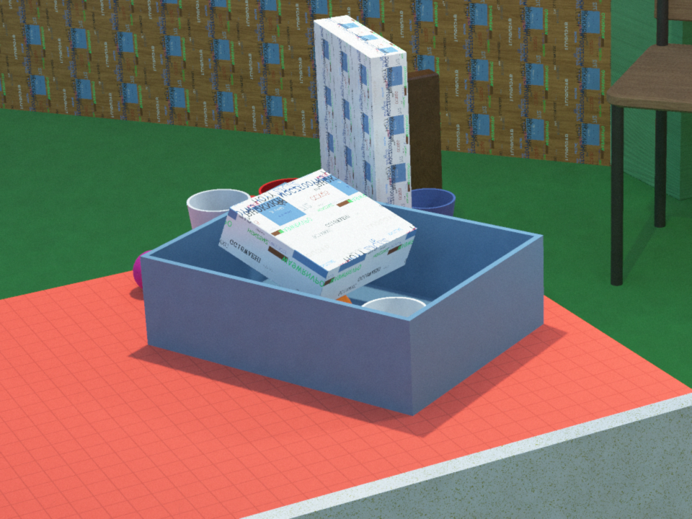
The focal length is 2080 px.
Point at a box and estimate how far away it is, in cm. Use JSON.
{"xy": [363, 109], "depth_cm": 270.8}
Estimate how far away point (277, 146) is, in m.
5.763
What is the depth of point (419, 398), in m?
2.399
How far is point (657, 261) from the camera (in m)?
4.877
